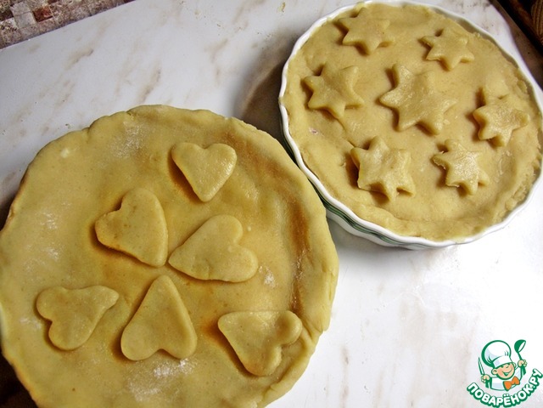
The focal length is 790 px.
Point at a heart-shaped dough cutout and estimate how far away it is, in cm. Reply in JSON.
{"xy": [215, 252], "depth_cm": 62.2}
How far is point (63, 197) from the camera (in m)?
0.639
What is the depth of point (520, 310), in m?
0.765
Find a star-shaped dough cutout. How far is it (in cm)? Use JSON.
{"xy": [417, 100], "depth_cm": 71.3}
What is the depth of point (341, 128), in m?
0.715
